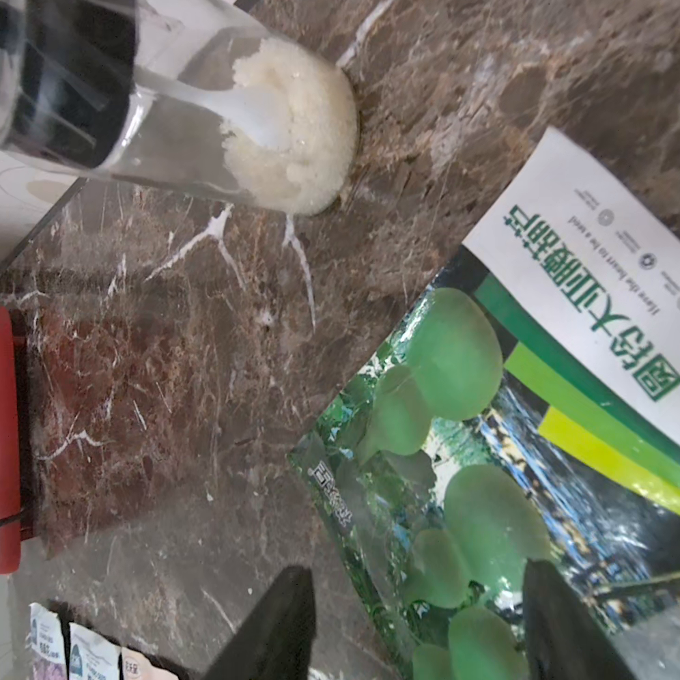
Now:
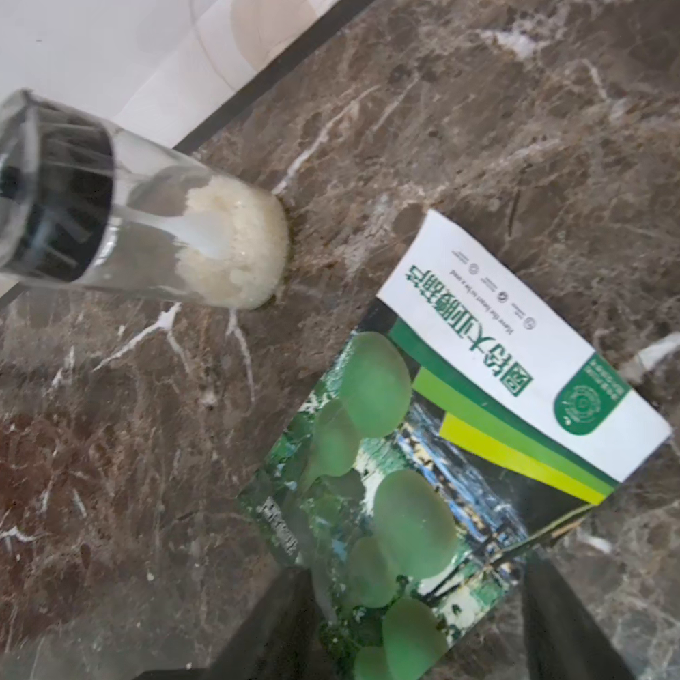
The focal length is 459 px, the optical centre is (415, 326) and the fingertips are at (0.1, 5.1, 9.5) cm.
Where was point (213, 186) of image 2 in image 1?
[264, 53]
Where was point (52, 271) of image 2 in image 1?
[69, 151]
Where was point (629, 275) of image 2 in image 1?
out of view
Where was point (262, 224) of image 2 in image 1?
[325, 102]
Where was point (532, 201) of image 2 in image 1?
out of view
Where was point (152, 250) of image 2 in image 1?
[195, 136]
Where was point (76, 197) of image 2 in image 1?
[85, 44]
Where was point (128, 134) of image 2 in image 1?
out of view
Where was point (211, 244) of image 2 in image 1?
[264, 130]
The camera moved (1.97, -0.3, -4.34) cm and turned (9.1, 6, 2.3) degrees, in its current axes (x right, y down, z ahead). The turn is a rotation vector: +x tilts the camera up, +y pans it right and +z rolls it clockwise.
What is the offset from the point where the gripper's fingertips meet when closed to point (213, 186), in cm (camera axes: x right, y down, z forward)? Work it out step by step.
Same point in image 1: (264, 53)
Lens distortion: small
With the camera's turn undone = (264, 53) rotated by (-9.1, -6, -2.3) degrees = (213, 142)
Shift in y = 142 - 186 = -44 px
Pixels from centre = 142 - 326 = -184 px
Depth = (focal length × move down - pixels from centre × move ahead) / shift = (459 × (-0.3) - (-184) × (-4.34)) / (-44) = (-137.7 - 798.56) / (-44) = -936.26 / (-44) = 21.3 cm
Right of the camera ≈ -9.4 cm
Down from the camera ≈ -6.1 cm
Offset = (right, down, depth) - fingertips = (-9.4, -6.1, 21.3) - (0.1, 5.1, 9.5) = (-9.5, -11.2, 11.8) cm
Between the fingers? no
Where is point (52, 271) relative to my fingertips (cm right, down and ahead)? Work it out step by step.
Same point in image 1: (69, 151)
Lens distortion: small
With the camera's turn undone = (69, 151) rotated by (-9.1, -6, -2.3) degrees = (0, 234)
Shift in x = 0 - 52 = -52 px
Pixels from centre = 0 - 415 = -415 px
Depth = (focal length × move right - pixels from centre × move ahead) / shift = (459 × 1.97 - (-415) × (-4.34)) / (-52) = (904.23 - 1801.1) / (-52) = -896.87 / (-52) = 17.2 cm
Right of the camera ≈ -13.7 cm
Down from the camera ≈ -1.9 cm
Offset = (right, down, depth) - fingertips = (-13.7, -1.9, 17.2) - (0.1, 5.1, 9.5) = (-13.8, -7.0, 7.7) cm
Between the fingers? no
